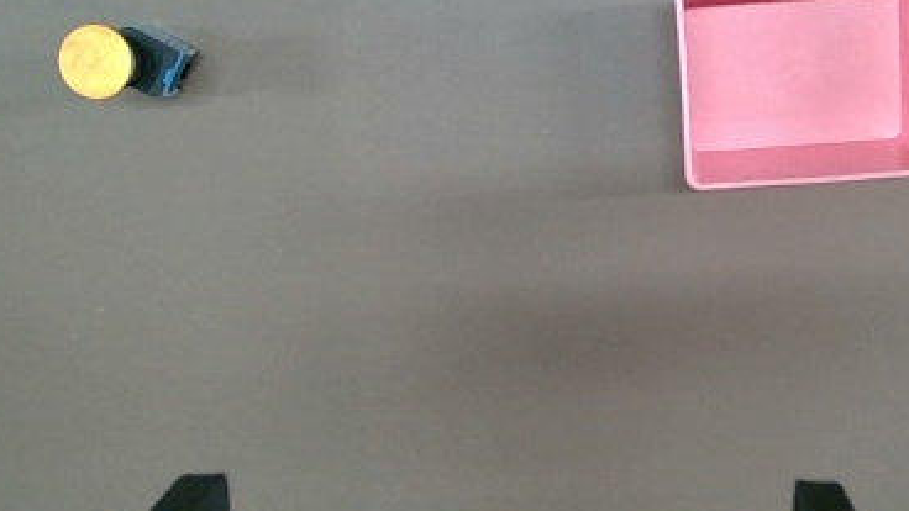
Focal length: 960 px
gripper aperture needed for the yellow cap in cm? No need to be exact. I'd say 4 centimeters.
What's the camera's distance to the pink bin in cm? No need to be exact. 57 centimeters or so.
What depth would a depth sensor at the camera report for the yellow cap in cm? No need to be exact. Looks like 49 centimeters.
